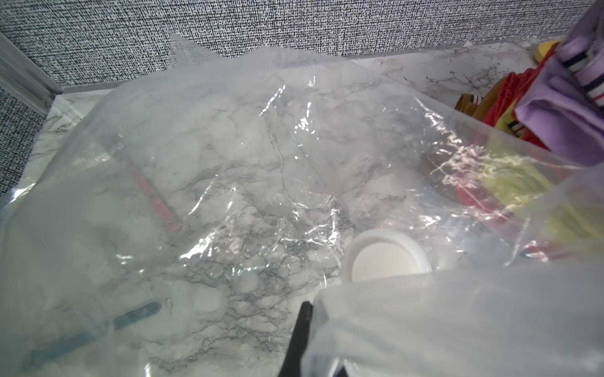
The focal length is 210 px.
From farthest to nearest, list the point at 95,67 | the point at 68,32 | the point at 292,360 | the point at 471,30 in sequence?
the point at 471,30, the point at 95,67, the point at 68,32, the point at 292,360

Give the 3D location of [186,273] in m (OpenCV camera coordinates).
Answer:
(-0.134, 0.086, 0.232)

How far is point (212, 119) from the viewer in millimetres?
322

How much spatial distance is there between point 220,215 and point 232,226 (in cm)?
2.2

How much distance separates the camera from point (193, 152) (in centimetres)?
29.7

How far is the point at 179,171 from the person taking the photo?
28.4 cm

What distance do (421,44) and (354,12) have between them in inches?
6.66

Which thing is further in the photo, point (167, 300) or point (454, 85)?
point (454, 85)

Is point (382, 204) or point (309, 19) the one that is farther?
point (309, 19)

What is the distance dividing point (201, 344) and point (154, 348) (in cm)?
4.4

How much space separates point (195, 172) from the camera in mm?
284

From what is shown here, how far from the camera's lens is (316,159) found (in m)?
0.30

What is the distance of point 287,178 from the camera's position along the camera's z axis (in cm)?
28.5

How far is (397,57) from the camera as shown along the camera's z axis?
0.40 meters

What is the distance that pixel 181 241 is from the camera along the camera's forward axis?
24.6cm

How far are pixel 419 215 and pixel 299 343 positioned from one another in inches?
9.30

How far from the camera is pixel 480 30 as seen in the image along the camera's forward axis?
444 millimetres

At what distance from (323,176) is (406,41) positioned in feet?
1.16

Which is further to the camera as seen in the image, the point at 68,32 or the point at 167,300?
the point at 68,32

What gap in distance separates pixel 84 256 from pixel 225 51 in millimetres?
351

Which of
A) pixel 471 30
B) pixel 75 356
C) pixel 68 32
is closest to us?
pixel 75 356

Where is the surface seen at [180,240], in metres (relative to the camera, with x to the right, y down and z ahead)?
(-0.149, 0.055, 0.246)

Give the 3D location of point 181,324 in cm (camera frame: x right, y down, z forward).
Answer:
(-12.7, 12.7, 21.2)
